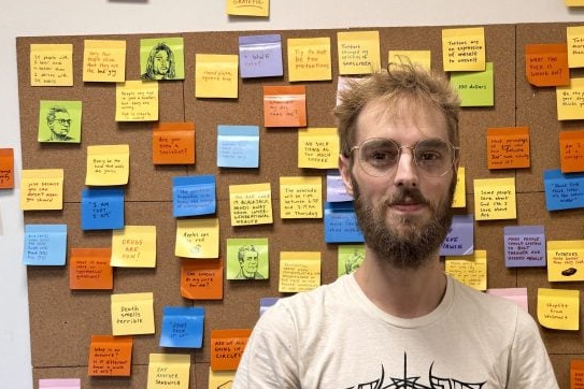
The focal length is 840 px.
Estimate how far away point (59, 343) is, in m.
1.459
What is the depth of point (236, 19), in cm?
144.0
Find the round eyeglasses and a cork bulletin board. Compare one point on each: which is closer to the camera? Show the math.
Round eyeglasses: at (418, 153), depth ≈ 115.2 cm
Cork bulletin board: at (303, 235), depth ≈ 144.7 cm
Compare the depths: 115.2 < 144.7
Closer: round eyeglasses
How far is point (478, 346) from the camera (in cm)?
120.5
